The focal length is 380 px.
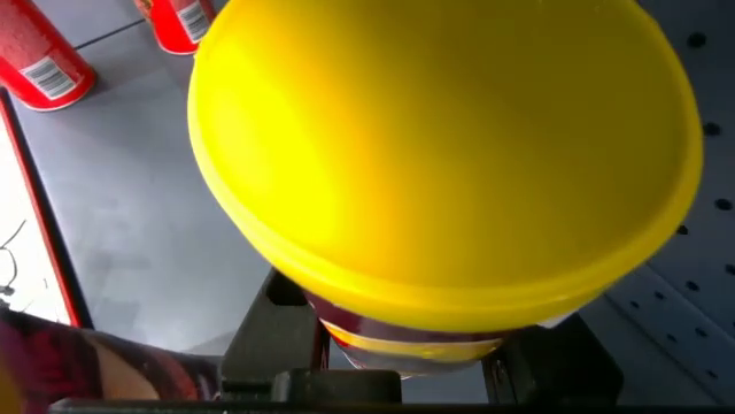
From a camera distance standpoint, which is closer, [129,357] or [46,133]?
[129,357]

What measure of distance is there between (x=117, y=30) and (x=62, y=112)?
118mm

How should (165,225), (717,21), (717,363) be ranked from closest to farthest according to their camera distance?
1. (717,21)
2. (717,363)
3. (165,225)

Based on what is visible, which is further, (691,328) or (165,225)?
(165,225)

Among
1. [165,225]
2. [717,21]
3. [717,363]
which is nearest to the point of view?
[717,21]

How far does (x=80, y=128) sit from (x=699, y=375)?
0.50m

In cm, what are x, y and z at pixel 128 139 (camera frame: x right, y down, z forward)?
(-20.9, -6.0, 33.1)

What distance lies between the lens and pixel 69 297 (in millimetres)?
266

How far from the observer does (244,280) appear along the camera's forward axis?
26.5 centimetres

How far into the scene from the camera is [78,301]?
265 mm

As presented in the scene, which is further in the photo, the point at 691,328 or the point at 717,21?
the point at 691,328

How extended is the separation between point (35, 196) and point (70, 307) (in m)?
0.11

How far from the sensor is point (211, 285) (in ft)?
0.87

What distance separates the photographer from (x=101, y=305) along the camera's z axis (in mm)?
259

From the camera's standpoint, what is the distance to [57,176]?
31.4 cm

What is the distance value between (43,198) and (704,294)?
45.2 centimetres

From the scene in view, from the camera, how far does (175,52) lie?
0.37 metres

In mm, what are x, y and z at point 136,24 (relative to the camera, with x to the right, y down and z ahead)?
(-250, -199, 408)

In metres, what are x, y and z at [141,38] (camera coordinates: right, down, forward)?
(-0.236, -0.178, 0.395)

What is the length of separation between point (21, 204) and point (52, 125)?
7.9cm

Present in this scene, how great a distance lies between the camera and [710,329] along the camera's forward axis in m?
0.20

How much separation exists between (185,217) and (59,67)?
18.4 cm

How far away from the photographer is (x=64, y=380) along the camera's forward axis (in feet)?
0.41
